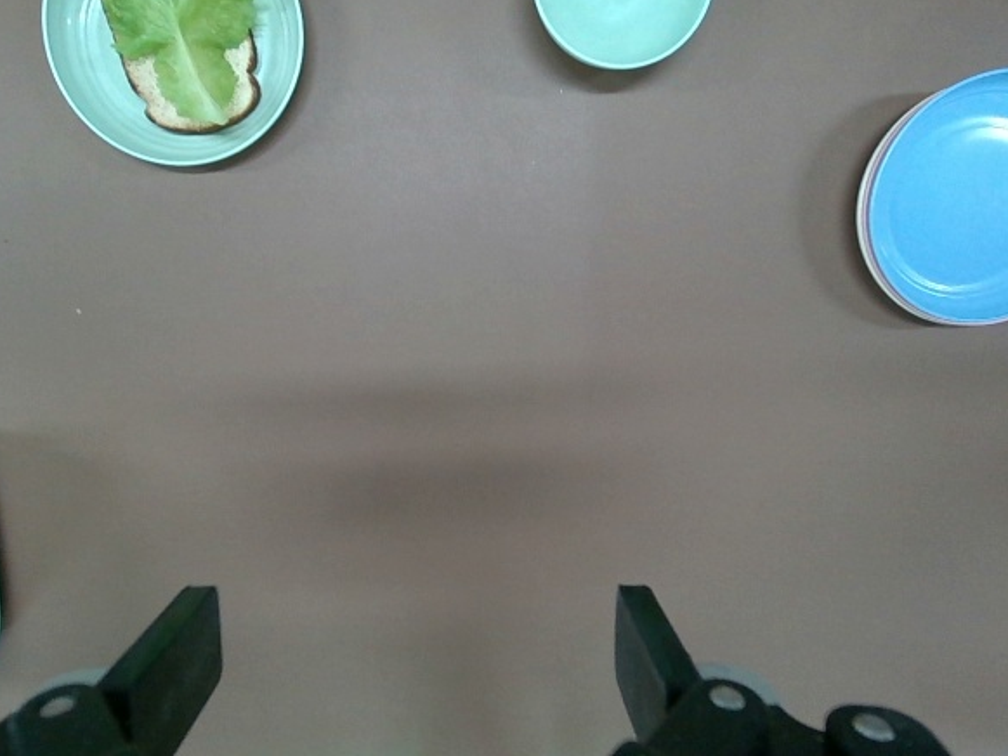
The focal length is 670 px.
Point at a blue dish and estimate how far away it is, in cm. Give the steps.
Location: (939, 196)
Edges: (939, 94), (939, 321)
Size in pixels = 321 - 94 = 227 px
Real size ~ 18.1 cm
Distance from the camera = focal length * real size / size in pixels = 670 * 18.1 / 227 = 53.4 cm
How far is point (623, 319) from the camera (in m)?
0.575
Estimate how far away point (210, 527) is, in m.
0.602
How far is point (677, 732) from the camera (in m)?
0.096
